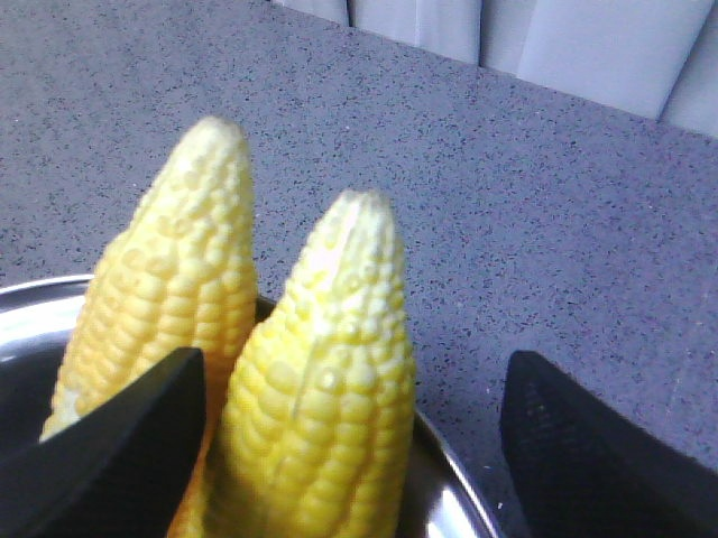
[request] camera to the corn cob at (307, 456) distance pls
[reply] around 10.6 cm
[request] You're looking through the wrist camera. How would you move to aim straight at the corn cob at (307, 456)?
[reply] left: 1.0 cm; down: 0.4 cm
